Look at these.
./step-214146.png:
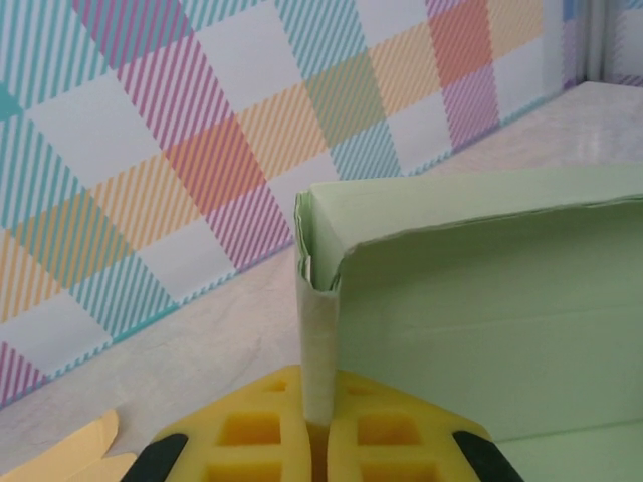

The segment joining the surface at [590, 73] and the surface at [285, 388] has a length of 28.1 inches.
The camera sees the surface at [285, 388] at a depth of 3.1 inches.
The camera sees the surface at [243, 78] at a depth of 16.7 inches.
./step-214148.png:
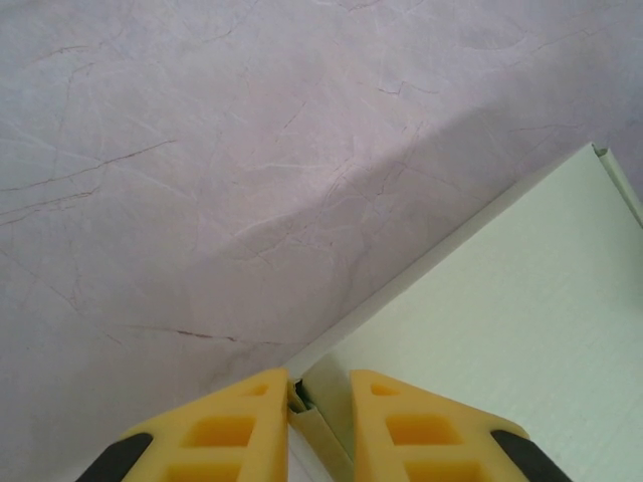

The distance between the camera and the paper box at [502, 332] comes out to 4.5 inches.
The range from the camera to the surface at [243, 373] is 4.8 inches.
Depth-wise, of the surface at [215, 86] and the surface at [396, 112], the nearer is the surface at [215, 86].
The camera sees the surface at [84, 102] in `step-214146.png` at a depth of 14.9 inches.
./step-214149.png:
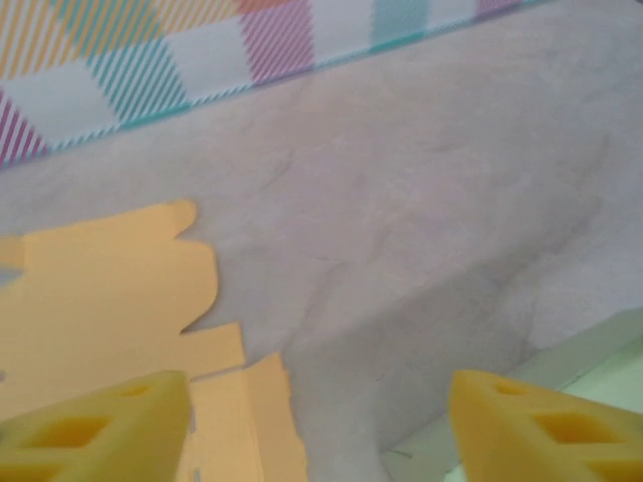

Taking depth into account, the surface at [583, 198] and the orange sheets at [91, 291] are 18.9 inches apart.
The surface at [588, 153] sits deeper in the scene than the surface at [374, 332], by 3.8 inches.
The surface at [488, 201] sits 15.5 inches from the camera.
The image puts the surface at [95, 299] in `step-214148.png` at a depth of 4.3 inches.
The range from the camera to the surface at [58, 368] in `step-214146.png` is 18.9 inches.
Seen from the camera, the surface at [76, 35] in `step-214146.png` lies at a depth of 14.0 inches.
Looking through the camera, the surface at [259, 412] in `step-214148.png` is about 2.8 inches away.
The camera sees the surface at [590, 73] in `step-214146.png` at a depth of 23.0 inches.
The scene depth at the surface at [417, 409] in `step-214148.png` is 2.8 inches.
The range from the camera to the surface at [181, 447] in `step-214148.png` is 2.4 inches.
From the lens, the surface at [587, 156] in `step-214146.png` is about 17.0 inches away.
